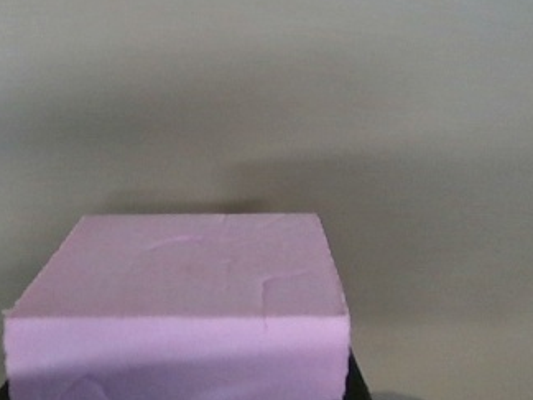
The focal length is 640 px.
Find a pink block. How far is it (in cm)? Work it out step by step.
Location: (176, 346)
Edge pixels: (7, 362), (346, 362)
Size in the image = 346 - 7 = 339 px
Actual size ≈ 6.1 cm
Distance = focal length * actual size / size in the image = 640 * 6.1 / 339 = 11.5 cm
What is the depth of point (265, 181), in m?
0.215
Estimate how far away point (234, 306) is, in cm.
11.5
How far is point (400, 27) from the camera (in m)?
0.202
